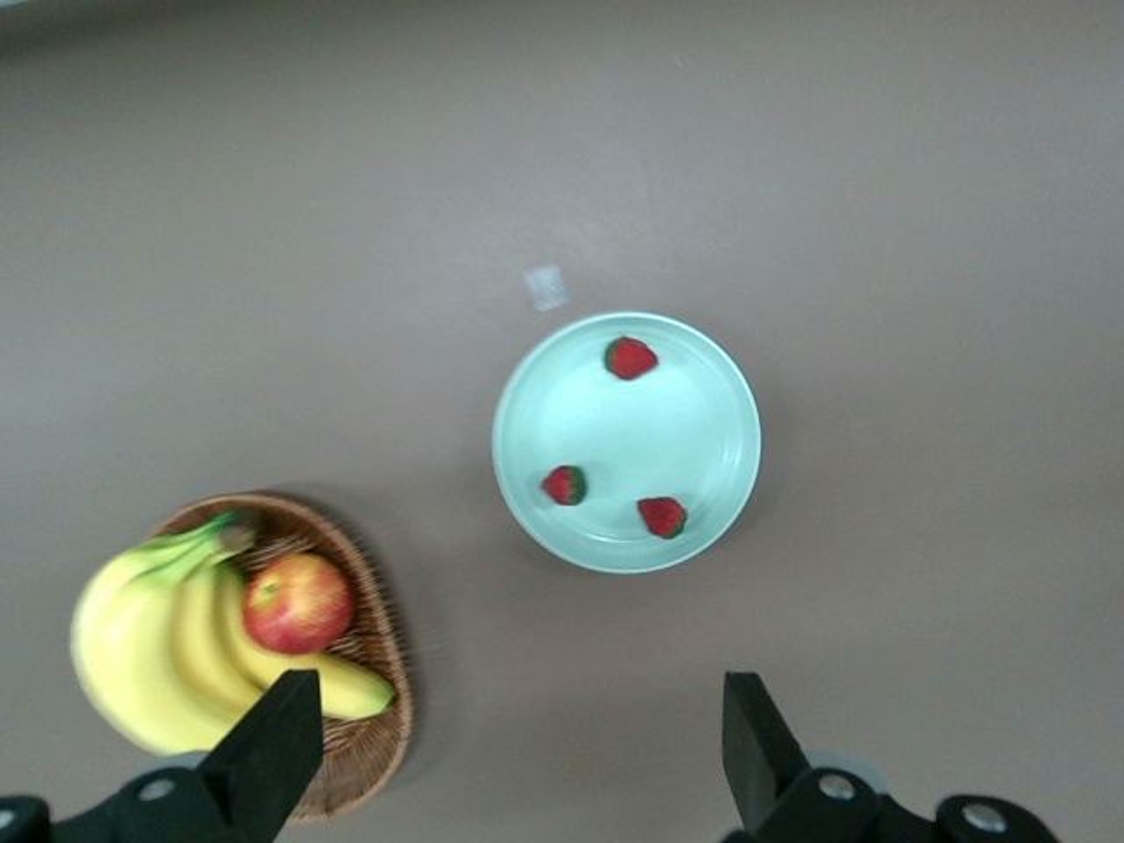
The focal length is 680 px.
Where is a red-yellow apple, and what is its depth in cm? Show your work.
Pixel: (299, 605)
Endpoints: (243, 604), (353, 604)
Apparent size = 353 − 243 = 110 px
Physical size ≈ 7.8 cm
Distance from the camera = focal length × physical size / apparent size = 680 × 7.8 / 110 = 48.2 cm
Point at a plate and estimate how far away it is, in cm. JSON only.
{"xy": [659, 431], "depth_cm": 52.3}
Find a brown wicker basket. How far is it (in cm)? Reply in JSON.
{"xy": [383, 654], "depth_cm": 54.4}
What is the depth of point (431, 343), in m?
0.52
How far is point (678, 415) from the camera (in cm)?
52.0
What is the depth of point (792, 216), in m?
0.50
